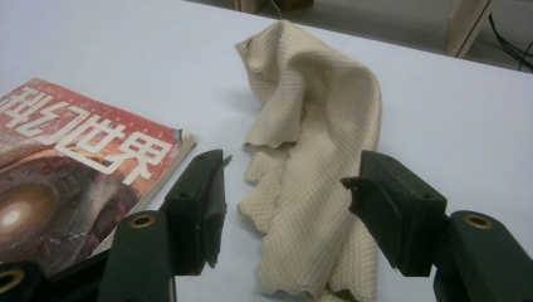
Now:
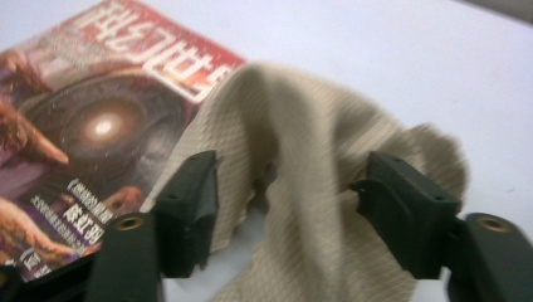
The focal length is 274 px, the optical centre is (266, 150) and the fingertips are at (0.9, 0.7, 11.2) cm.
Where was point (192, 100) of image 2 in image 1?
[105, 171]
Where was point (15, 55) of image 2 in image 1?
out of view
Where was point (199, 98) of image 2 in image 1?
[112, 168]
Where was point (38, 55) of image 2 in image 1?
out of view
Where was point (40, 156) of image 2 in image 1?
out of view
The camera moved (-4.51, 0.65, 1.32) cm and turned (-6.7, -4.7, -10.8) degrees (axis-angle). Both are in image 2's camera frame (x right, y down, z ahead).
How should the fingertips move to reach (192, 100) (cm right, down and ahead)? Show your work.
In image 1: (105, 171)
Lens distortion: small
With the camera's turn undone = (105, 171) rotated by (6.7, 4.7, 10.8) degrees = (135, 112)
Parallax in x = 135 − 192 = -57 px
Pixels from centre = 135 − 266 = -131 px
Depth = (focal length × move right − pixels from centre × move ahead) ÷ parallax = (274 × (-4.51) − (-131) × 1.32) ÷ (-57) = (-1235.74 − (-172.92)) ÷ (-57) = -1062.82 ÷ (-57) = 18.6 cm
Right of the camera = (x − centre x) × depth ÷ focal length = (192 − 266) × 18.6 ÷ 274 = -5.0 cm
Down from the camera = (y − centre y) × depth ÷ focal length = (100 − 150) × 18.6 ÷ 274 = -3.4 cm
From the fingertips = (right, down, depth) − fingertips = (-5.0, -3.4, 18.6) − (0.9, 0.7, 11.2) = (-5.9, -4.1, 7.4) cm
Would the fingertips close on that exact spot? no
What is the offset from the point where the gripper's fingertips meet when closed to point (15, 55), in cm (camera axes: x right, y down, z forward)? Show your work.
In image 1: out of view, so can't triangulate
Depth by eye ≈ 20.0 cm
Right of the camera = (x − centre x) × depth ÷ focal length = (15 − 266) × 20.0 ÷ 274 = -18.3 cm
Down from the camera = (y − centre y) × depth ÷ focal length = (55 − 150) × 20.0 ÷ 274 = -6.9 cm
From the fingertips = (right, down, depth) − fingertips = (-18.3, -6.9, 20.0) − (0.9, 0.7, 11.2) = (-19.2, -7.6, 8.8) cm
Would the fingertips close on that exact spot? no
